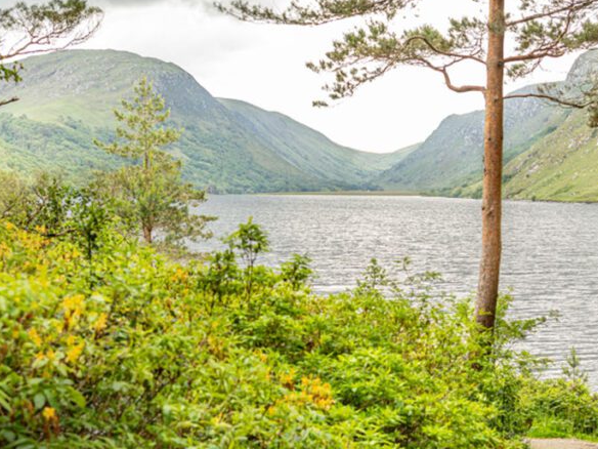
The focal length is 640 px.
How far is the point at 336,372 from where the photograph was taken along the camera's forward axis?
462cm

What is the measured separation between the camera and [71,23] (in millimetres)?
15207

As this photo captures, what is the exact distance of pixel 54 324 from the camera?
2441 mm

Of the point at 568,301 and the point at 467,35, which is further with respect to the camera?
the point at 568,301

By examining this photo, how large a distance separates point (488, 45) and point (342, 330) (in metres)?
8.29

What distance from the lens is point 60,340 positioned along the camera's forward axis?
2.47 m

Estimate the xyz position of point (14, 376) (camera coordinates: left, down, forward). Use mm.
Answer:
(1019, 549, 2280)

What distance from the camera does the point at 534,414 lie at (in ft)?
53.3

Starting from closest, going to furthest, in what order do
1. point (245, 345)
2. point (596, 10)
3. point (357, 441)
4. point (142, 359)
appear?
1. point (142, 359)
2. point (357, 441)
3. point (245, 345)
4. point (596, 10)

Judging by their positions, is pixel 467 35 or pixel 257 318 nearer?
pixel 257 318

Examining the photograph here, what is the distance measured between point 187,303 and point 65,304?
1.90 metres

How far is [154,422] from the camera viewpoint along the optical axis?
287 centimetres

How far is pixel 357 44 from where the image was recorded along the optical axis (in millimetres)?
12293

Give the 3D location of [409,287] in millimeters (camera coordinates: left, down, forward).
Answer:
(-6955, 4009, 39672)

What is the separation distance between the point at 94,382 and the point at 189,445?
1.59 ft

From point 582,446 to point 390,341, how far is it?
8785 millimetres

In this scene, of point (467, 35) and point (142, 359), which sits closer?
point (142, 359)

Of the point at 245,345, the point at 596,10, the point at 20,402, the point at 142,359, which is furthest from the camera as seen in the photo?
the point at 596,10

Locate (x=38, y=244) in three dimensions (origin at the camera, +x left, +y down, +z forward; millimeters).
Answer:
(1500, 122, 3717)

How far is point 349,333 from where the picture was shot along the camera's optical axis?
5.74 meters

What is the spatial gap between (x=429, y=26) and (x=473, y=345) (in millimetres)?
7500

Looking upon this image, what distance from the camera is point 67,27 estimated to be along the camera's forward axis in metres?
15.2

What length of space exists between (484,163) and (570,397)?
9.44m
